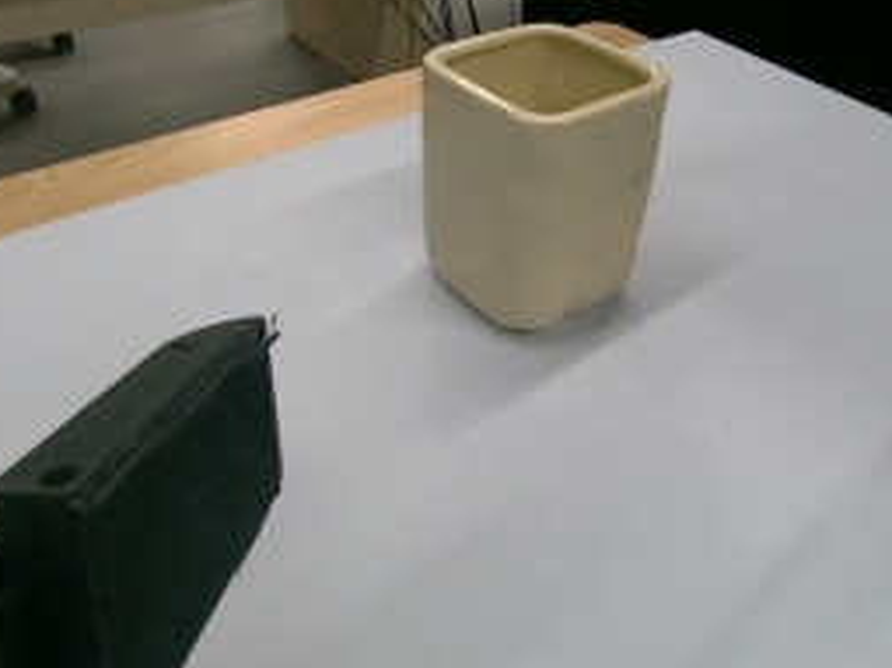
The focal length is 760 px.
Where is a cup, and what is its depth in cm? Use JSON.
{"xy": [501, 246], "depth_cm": 30.7}
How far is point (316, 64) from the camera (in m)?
2.000
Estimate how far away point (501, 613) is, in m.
0.241
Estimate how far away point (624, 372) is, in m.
0.329
